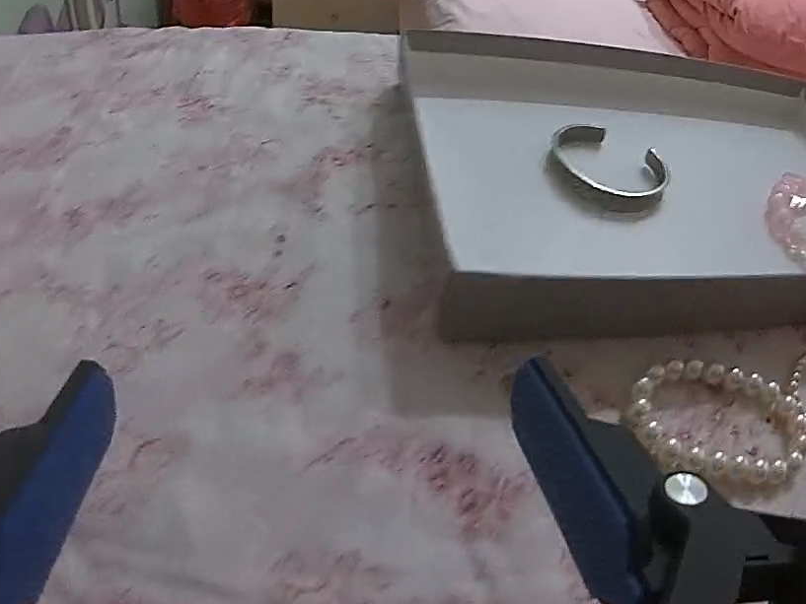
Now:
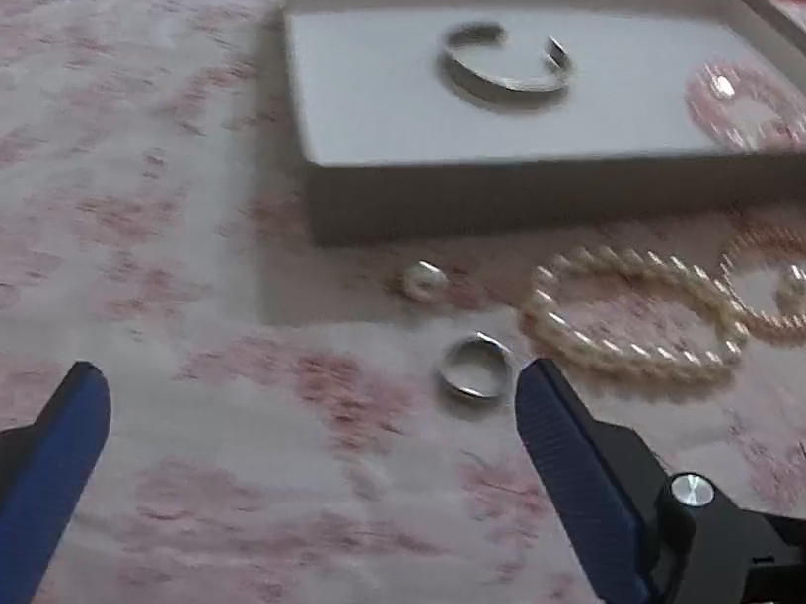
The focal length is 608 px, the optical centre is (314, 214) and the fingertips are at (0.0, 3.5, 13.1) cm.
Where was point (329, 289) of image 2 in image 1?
[453, 383]
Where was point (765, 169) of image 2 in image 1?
out of view
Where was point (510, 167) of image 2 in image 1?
[620, 281]
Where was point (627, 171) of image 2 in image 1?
[723, 292]
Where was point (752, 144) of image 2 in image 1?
out of view
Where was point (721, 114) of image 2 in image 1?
[796, 230]
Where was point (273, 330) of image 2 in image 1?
[402, 420]
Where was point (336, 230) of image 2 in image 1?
[462, 327]
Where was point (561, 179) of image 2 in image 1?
[668, 297]
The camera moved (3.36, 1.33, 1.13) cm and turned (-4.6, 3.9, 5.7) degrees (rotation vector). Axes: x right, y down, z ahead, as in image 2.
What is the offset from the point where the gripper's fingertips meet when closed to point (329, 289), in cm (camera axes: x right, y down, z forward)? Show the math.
In image 1: (453, 383)
Lens distortion: too large to triangulate
Depth ≈ 19.3 cm
Right of the camera = (x - centre x) · depth / focal length = (329 - 314) · 19.3 / 608 = 0.5 cm
Down from the camera = (y - centre y) · depth / focal length = (289 - 214) · 19.3 / 608 = 2.4 cm
From the fingertips = (right, down, depth) - fingertips = (0.5, 2.4, 19.3) - (0.0, 3.5, 13.1) = (0.5, -1.1, 6.2) cm
Would the fingertips close on that exact spot? no
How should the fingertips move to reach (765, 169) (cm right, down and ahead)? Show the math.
In image 1: out of view, so can't triangulate
Depth ≈ 19.6 cm
Right of the camera ≈ 18.3 cm
Down from the camera ≈ -1.8 cm
From the fingertips = (right, down, depth) - fingertips = (18.3, -1.8, 19.6) - (0.0, 3.5, 13.1) = (18.3, -5.3, 6.5) cm
Would the fingertips close on that exact spot? no
